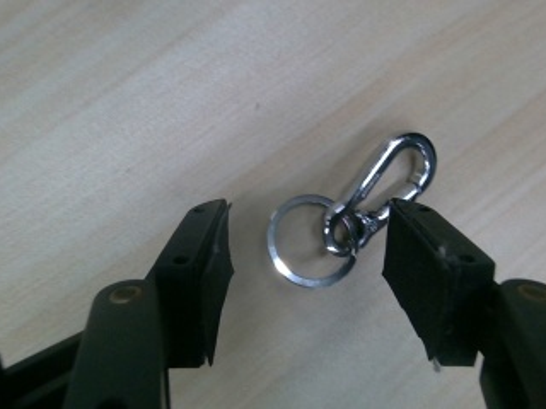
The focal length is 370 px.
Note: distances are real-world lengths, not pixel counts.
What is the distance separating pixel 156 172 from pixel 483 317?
95 mm

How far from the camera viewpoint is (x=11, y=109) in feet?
0.354

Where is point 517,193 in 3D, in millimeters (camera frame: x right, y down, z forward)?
(90, -4, 136)

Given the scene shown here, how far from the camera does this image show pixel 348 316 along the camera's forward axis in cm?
13.0

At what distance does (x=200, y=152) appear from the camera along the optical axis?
11.7 cm

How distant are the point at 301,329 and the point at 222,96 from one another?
8.2 cm

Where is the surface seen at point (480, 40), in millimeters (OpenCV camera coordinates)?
(73, -58, 129)

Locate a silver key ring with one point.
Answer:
(309, 244)

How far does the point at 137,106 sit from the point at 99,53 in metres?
0.019

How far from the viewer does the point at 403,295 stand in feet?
0.299

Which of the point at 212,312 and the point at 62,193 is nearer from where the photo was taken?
the point at 212,312

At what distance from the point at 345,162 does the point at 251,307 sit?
58 mm

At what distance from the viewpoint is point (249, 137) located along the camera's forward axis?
0.391ft

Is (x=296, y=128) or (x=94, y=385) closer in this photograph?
(x=94, y=385)

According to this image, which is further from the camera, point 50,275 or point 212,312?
point 50,275

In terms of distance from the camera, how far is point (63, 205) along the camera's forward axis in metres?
0.112

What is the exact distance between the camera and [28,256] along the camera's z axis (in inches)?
4.40

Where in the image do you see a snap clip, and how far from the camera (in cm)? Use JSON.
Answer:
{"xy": [389, 181], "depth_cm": 12.8}

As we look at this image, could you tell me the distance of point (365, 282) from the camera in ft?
0.425
